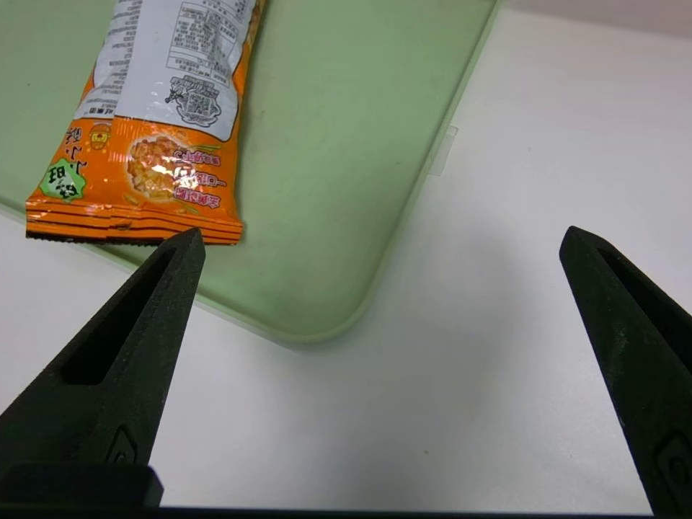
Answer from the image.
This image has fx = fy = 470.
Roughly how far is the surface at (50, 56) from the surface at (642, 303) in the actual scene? 39.1 cm.
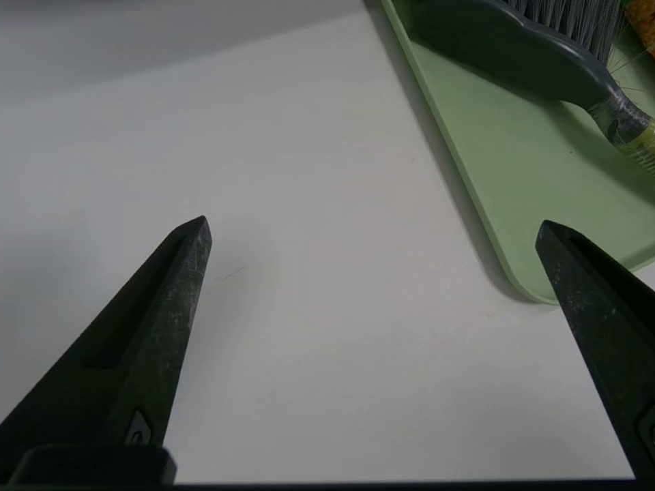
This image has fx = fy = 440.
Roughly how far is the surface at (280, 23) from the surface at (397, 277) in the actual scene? 17.5 cm.
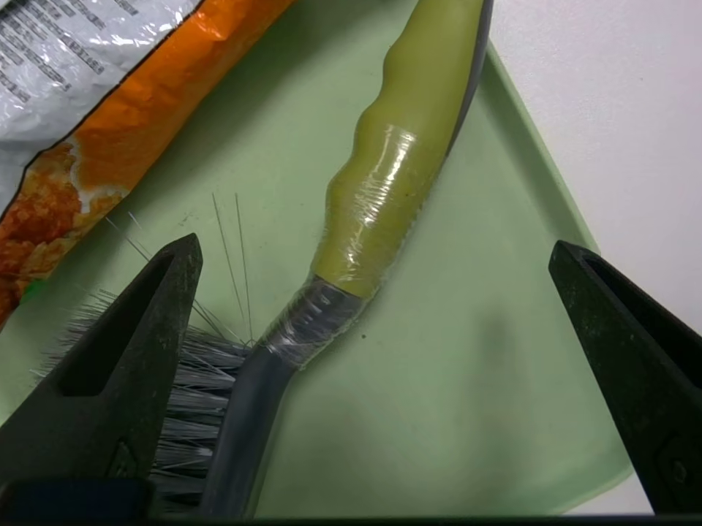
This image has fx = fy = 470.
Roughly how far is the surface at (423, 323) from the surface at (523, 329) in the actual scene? 3.7 cm.
